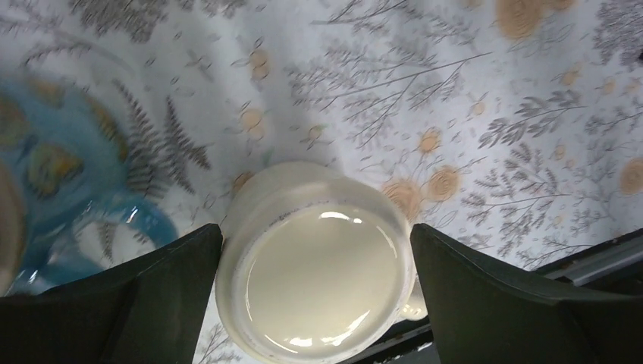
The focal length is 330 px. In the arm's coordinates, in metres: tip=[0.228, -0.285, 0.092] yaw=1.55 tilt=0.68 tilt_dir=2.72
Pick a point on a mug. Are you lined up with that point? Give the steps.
Mug: at (315, 286)
Going straight down, the gripper lands at: (318, 226)
Error right in the picture: about -0.003 m
Error up in the picture: about -0.027 m
Picture right, in the arm's axes = (cos(yaw), sin(yaw)) = (cos(1.55), sin(1.55)) = (0.021, 1.000)
Picture up, in the arm's axes = (-sin(yaw), cos(yaw)) = (-1.000, 0.021)
Move = error right * picture right + error up * picture up = -0.003 * (0.021, 1.000) + (-0.027) * (-1.000, 0.021) = (0.027, -0.004) m
Goal = tip + move = (0.228, -0.285) + (0.027, -0.004) = (0.255, -0.289) m
Length of the move = sqrt(0.027^2 + (-0.004)^2) = 0.027 m
Lined up (within 0.02 m)? 0.027 >= 0.02, so no
